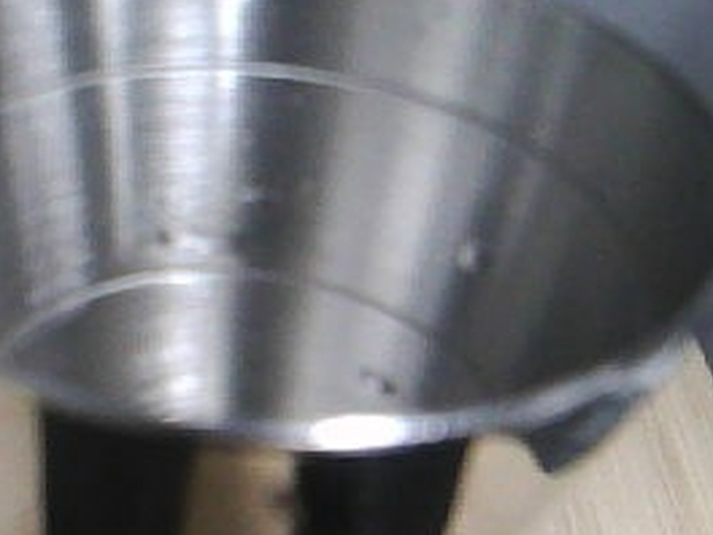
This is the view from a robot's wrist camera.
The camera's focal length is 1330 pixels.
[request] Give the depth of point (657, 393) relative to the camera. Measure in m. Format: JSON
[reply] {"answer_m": 0.306}
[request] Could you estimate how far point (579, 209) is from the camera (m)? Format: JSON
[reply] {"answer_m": 0.105}
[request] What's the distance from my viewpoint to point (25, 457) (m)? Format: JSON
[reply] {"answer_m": 0.065}
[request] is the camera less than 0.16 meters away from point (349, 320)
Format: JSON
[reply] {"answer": true}
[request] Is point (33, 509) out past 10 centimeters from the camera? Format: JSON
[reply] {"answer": false}
